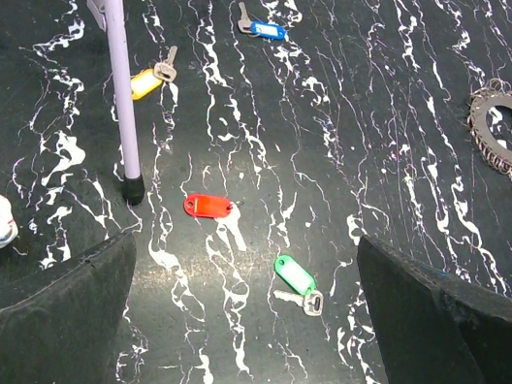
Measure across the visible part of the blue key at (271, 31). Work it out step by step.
Real size ≈ 4.9 cm
Edges: (250, 27), (285, 34)
Apparent size = √((285 − 250)² + (34 − 27)²) = 36 px
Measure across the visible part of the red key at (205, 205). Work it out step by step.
Real size ≈ 4.8 cm
Edges: (184, 204), (230, 208)
Apparent size = √((230 − 184)² + (208 − 204)²) = 46 px
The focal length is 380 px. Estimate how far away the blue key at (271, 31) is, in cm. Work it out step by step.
Distance from the camera = focal length × real size ÷ apparent size = 380 × 4.9 ÷ 36 = 51.7 cm
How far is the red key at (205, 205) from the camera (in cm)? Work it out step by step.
Distance from the camera = focal length × real size ÷ apparent size = 380 × 4.8 ÷ 46 = 39.7 cm
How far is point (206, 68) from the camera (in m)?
0.453
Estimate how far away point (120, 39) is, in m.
0.285
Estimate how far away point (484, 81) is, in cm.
61.0
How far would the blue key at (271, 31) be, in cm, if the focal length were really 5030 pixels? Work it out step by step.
Distance from the camera = focal length × real size ÷ apparent size = 5030 × 4.9 ÷ 36 = 684.6 cm
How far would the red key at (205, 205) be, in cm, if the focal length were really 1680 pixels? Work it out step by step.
Distance from the camera = focal length × real size ÷ apparent size = 1680 × 4.8 ÷ 46 = 175.3 cm
